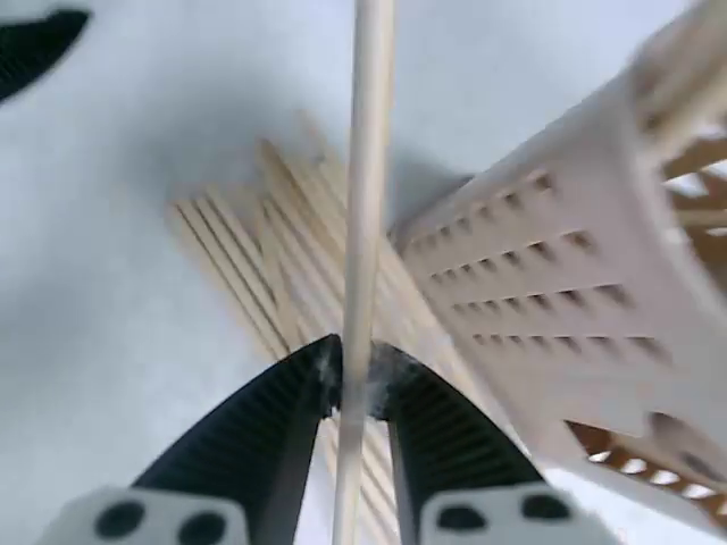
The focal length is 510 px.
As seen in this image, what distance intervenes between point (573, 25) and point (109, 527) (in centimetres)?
30.3

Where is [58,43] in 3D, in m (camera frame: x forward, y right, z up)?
(0.176, -0.109, 0.079)

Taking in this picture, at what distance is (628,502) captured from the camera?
0.26 m

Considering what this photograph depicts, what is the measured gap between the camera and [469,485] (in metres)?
0.09

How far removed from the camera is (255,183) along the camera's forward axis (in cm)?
22.8

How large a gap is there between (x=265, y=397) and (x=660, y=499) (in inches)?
5.74

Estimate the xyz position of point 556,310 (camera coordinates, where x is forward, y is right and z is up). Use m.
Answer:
(0.152, 0.054, -0.011)

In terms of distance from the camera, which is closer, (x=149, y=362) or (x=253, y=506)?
(x=253, y=506)

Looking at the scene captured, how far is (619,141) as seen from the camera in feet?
0.33

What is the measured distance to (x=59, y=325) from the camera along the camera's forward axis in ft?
0.67

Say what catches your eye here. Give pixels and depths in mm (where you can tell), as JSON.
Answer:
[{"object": "single chopstick", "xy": [369, 170]}, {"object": "basket wall", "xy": [568, 261], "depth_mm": 132}]

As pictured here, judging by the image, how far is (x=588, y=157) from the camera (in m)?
0.11

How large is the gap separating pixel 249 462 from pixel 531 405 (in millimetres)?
155

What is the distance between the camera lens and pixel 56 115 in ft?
0.69

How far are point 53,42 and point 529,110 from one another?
0.21 metres

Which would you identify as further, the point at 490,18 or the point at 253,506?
the point at 490,18

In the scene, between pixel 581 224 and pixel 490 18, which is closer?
pixel 581 224

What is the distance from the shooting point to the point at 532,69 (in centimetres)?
27.0
